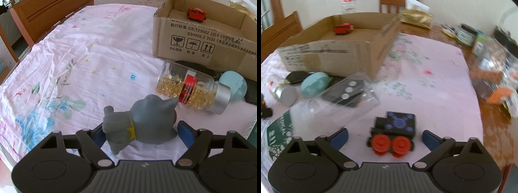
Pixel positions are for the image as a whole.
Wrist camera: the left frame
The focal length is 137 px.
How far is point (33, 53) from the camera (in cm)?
24.3
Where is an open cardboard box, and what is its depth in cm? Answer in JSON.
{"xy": [211, 49], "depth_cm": 18.5}
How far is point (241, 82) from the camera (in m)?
0.177
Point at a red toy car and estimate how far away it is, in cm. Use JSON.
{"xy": [196, 14], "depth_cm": 29.7}
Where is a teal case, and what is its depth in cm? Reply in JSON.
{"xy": [233, 86], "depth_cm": 17.3}
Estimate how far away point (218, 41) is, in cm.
17.1
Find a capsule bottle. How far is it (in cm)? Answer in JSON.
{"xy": [190, 90], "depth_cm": 14.7}
